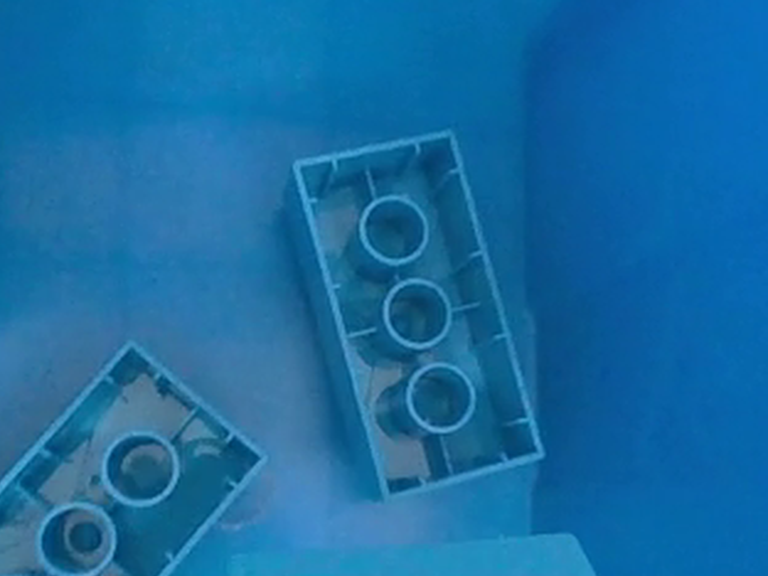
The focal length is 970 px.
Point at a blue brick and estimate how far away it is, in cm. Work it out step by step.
Location: (395, 267)
Opposite edges: (363, 151), (456, 480)
Apparent size = √((456 − 363)² + (480 − 151)²) = 342 px
Physical size ≈ 6.6 cm
Distance = focal length × physical size / apparent size = 970 × 6.6 / 342 = 18.7 cm
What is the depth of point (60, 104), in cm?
18.8
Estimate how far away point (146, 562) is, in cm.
16.8
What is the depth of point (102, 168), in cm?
18.9
